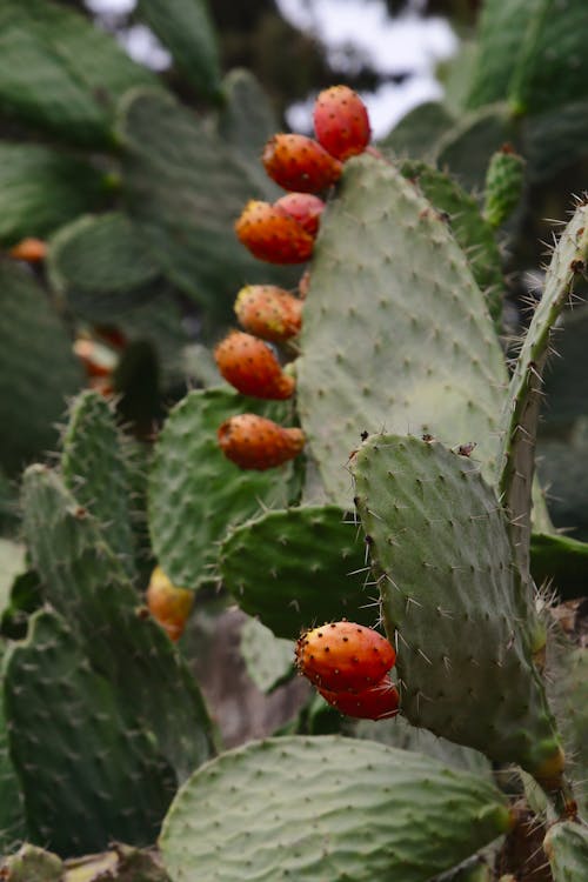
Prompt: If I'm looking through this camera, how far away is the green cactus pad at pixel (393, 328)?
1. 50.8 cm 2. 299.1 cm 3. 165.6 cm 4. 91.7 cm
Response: 3

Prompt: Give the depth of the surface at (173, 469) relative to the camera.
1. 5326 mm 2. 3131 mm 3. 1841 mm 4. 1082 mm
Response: 3

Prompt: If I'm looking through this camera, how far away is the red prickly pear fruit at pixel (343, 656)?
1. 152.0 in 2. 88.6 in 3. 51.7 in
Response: 3

